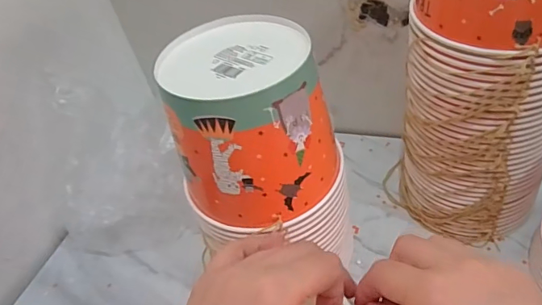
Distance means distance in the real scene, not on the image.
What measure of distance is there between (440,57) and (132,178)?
0.38m

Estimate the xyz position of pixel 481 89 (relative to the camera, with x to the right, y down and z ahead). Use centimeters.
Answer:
(18.6, -5.5, 37.5)

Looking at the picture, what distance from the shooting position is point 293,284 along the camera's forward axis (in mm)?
242

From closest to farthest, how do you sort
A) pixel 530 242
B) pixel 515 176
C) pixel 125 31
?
pixel 515 176 < pixel 530 242 < pixel 125 31

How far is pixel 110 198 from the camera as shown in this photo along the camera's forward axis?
609 mm

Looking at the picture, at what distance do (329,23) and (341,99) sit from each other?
0.367ft

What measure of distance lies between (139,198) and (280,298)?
0.39m

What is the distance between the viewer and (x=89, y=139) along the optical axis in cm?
62.2

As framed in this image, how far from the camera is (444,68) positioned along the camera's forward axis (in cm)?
39.0

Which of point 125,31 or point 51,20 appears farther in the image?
point 125,31

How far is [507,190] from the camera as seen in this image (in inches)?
17.70

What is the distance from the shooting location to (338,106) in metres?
0.66

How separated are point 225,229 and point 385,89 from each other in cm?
30.6

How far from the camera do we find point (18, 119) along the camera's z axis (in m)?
0.58

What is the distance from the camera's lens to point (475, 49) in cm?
36.0

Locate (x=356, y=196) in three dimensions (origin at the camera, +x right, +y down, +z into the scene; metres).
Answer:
(0.119, 0.059, 0.598)

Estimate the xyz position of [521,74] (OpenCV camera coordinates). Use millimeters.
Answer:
(209, -65, 351)

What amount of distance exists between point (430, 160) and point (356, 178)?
0.536ft

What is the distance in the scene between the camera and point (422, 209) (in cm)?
53.8

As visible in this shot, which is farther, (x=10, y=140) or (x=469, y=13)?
(x=10, y=140)

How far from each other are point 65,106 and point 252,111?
35.3cm

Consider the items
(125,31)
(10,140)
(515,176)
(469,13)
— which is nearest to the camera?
(469,13)

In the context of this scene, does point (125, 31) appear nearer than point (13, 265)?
No
